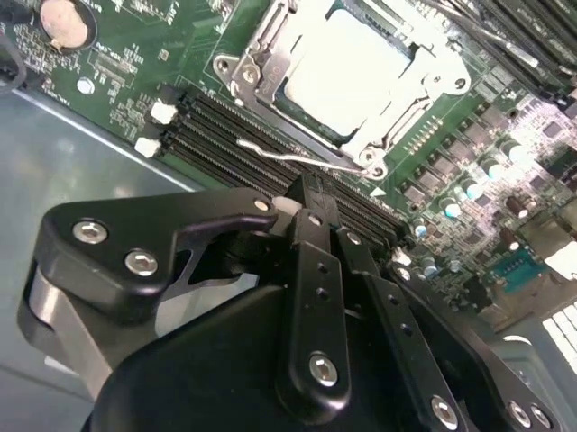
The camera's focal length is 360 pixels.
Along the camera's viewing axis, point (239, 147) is 183 millimeters out.
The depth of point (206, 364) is 61 millimeters.
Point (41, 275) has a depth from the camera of 68 millimeters.
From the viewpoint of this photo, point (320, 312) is 76 millimeters away.
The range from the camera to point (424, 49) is 151 millimeters.
